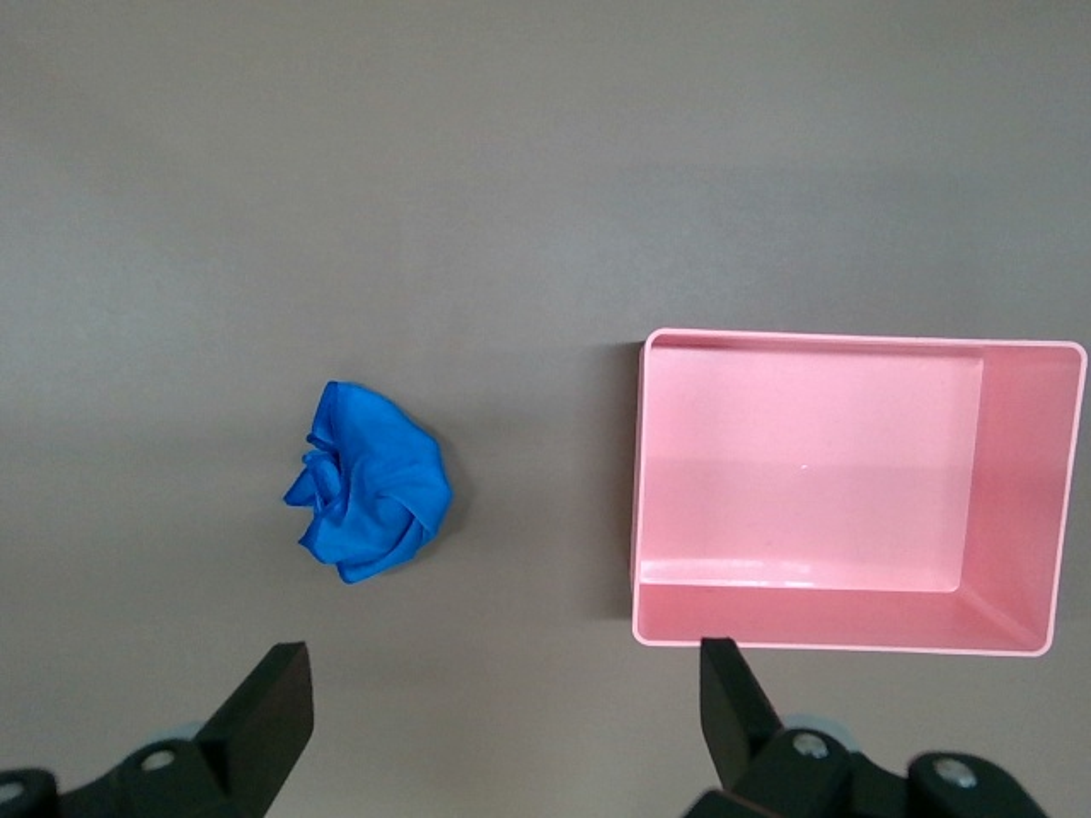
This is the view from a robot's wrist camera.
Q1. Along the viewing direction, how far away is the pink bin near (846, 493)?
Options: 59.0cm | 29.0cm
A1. 59.0cm

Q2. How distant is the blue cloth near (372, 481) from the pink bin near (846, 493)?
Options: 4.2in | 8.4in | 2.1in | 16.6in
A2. 16.6in

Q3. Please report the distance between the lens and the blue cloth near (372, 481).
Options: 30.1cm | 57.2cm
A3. 57.2cm

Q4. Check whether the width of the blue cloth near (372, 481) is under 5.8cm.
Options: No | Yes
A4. No

